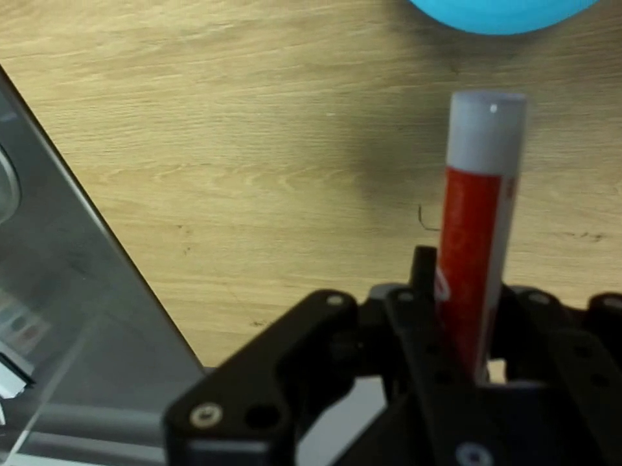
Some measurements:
**Question:** Camera distance of the spot at pixel 52,407 in inches? Round it.
**Answer:** 32 in

**Question:** the marker seen at 476,213 further than 3 in from cam
**Answer:** yes

**Question:** Say which is nearer to the lens: the spot at pixel 606,221 or the spot at pixel 30,377.
**Answer:** the spot at pixel 606,221

**Question:** What depth does the camera see the spot at pixel 352,93 at in inches? Round it.
**Answer:** 12 in

**Question:** How far away from the viewer does the spot at pixel 517,431 sit in inches? Round it.
**Answer:** 3 in

**Question:** Estimate the camera's range to the spot at pixel 44,81. (Unit: inches) Round it.
**Answer:** 13 in

**Question:** Estimate depth: the spot at pixel 63,169. (Unit: inches) Round it.
**Answer:** 16 in

**Question:** How far is the spot at pixel 352,93 located from the marker seen at 476,213 in inches? Round it.
**Answer:** 8 in

